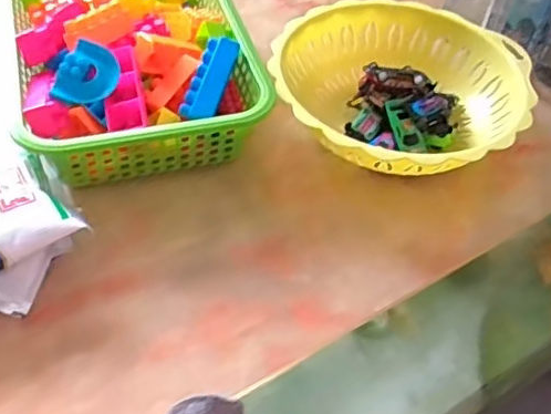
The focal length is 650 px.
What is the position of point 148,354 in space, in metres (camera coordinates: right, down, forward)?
(-0.093, 0.108, 0.482)

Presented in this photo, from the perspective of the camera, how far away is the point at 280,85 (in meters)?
0.589

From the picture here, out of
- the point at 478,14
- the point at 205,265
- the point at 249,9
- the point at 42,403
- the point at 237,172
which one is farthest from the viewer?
the point at 249,9

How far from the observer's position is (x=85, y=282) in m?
0.519

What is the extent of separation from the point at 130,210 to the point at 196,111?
0.337 ft

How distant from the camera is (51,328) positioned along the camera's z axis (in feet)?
1.621

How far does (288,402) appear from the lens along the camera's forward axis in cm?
46.4

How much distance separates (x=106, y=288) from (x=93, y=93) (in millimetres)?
163

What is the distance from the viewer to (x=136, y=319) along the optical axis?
501 millimetres

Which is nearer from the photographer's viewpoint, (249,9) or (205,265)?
(205,265)

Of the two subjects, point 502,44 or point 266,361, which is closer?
point 266,361

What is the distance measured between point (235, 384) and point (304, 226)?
157mm

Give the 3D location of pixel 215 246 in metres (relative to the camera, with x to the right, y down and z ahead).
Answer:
(-0.050, 0.033, 0.545)

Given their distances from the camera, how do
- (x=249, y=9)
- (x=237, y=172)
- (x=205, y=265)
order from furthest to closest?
1. (x=249, y=9)
2. (x=237, y=172)
3. (x=205, y=265)

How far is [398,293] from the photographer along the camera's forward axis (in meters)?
0.529

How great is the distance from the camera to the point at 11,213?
0.481 m

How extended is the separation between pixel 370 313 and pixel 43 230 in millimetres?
256

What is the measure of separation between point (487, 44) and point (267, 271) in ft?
1.072

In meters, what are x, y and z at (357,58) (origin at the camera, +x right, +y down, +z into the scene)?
(0.090, -0.162, 0.710)

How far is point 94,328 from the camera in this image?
1.629ft

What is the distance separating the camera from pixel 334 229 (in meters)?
0.567

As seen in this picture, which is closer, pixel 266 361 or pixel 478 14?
pixel 266 361

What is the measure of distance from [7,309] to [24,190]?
0.089 meters
